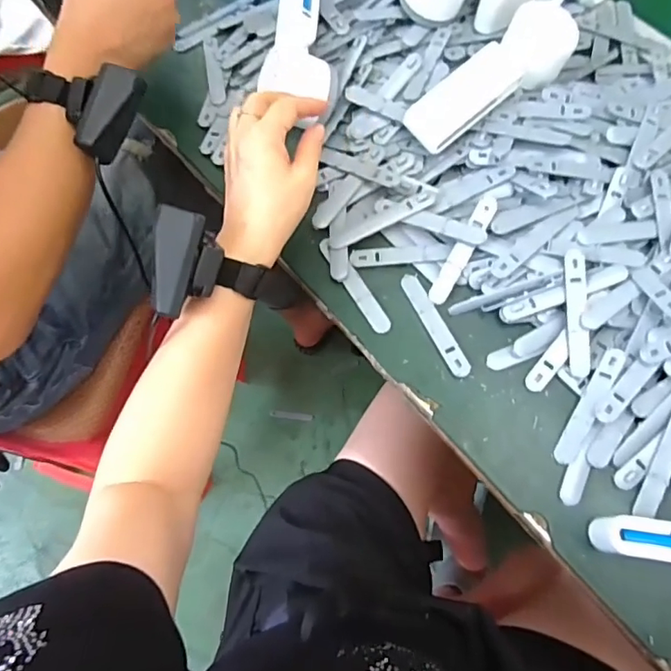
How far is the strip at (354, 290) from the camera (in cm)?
42.4
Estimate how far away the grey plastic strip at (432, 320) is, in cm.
41.2
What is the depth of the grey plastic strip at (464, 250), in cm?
42.2
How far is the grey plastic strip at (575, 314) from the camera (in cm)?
39.0
